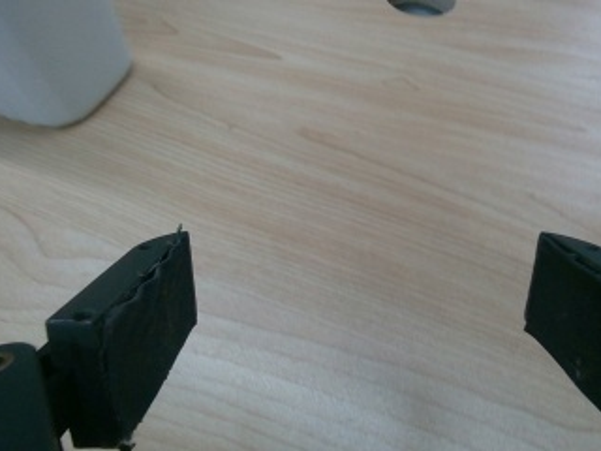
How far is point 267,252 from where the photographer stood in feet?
0.572

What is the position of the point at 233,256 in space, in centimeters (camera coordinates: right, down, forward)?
(-2.8, 1.3, 17.4)

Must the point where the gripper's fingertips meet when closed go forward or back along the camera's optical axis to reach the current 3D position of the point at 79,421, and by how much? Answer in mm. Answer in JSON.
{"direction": "back", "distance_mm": 47}

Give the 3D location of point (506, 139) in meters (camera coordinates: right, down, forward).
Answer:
(0.108, -0.045, 0.207)

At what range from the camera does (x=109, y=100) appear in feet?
0.751

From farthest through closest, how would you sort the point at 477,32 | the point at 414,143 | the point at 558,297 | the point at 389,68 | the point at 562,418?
the point at 477,32
the point at 389,68
the point at 414,143
the point at 562,418
the point at 558,297

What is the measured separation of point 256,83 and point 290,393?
16.9 cm

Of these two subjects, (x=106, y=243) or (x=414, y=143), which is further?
(x=414, y=143)

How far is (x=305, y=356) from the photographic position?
15.1 cm

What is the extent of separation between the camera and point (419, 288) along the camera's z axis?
163mm

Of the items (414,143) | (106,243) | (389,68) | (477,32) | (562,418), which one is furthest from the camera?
(477,32)

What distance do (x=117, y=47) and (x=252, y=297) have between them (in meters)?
0.157

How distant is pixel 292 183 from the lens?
195 millimetres

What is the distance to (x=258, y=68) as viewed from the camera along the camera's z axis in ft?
0.796

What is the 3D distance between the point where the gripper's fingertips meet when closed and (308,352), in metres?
0.058

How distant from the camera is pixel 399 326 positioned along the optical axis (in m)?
0.155

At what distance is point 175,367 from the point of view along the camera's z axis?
0.150 metres

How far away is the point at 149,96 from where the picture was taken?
0.231m

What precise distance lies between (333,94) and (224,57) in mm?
73

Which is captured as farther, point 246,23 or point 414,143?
point 246,23

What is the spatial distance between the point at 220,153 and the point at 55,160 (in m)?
0.080

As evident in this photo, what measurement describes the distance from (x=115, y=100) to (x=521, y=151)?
0.218 metres

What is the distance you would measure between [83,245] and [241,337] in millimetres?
81

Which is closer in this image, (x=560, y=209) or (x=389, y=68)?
(x=560, y=209)

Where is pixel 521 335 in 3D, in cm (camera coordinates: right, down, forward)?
(8.5, 4.2, 15.2)

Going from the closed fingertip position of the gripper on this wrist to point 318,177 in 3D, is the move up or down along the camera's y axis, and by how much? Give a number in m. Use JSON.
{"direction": "up", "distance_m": 0.029}

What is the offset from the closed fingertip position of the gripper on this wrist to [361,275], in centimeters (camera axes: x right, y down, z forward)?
(0.9, 1.4, 5.6)
